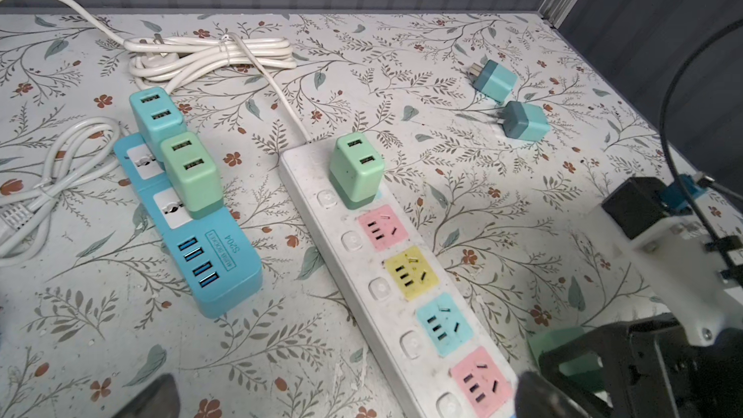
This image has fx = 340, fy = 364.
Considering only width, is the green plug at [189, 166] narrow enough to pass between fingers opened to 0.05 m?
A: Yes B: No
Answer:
A
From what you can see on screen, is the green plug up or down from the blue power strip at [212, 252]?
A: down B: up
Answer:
B
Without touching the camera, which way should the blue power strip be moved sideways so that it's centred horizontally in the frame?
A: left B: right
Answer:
B
